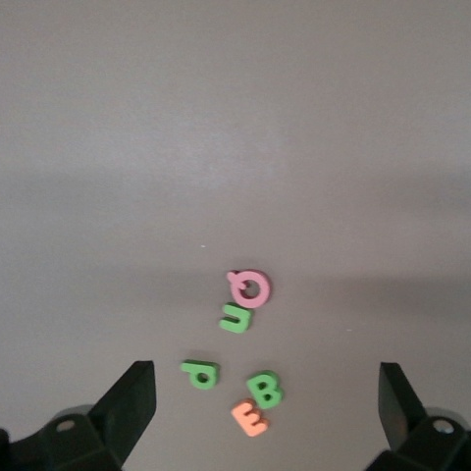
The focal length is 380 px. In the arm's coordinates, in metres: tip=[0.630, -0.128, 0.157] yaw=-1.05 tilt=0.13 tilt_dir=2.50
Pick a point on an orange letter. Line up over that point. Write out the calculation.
Orange letter: at (250, 420)
Spot straight below the gripper: (301, 285)
Error right in the picture ≈ -0.048 m
Error up in the picture ≈ -0.127 m
Picture right, in the arm's axes = (cos(yaw), sin(yaw)) = (cos(-1.05), sin(-1.05)) = (0.498, -0.867)
Picture up, in the arm's axes = (-sin(yaw), cos(yaw)) = (0.867, 0.498)
Move = error right · picture right + error up · picture up = -0.048 · (0.498, -0.867) + (-0.127) · (0.867, 0.498) = (-0.134, -0.022) m
Goal = tip + move = (0.630, -0.128) + (-0.134, -0.022) = (0.496, -0.150) m
Length of the move = √((-0.134)² + (-0.022)²) = 0.136 m
Lined up to begin with (within 0.02 m)? 0.136 ≥ 0.02, so no
